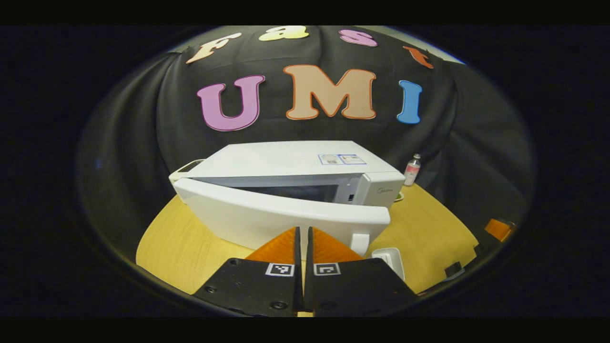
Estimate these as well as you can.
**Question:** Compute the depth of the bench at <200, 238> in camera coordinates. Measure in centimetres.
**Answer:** around 34.2 centimetres

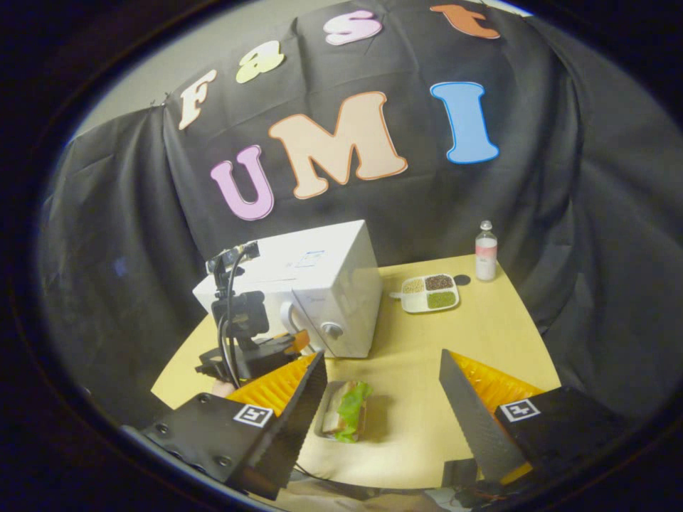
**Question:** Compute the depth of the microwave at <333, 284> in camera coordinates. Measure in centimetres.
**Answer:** around 36.6 centimetres

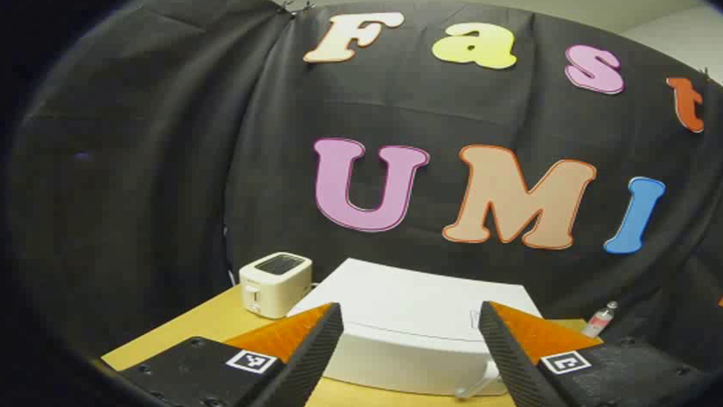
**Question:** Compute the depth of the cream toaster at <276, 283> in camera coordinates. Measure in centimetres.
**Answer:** around 59.9 centimetres

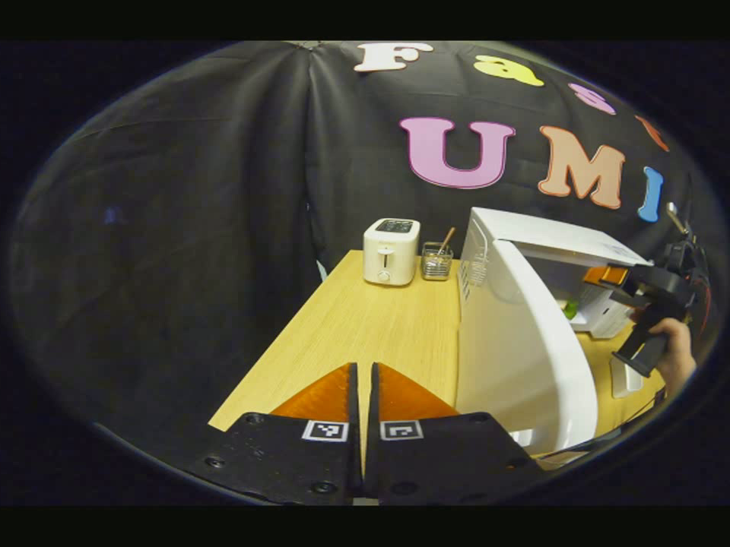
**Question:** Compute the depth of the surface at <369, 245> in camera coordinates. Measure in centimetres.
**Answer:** around 56.6 centimetres

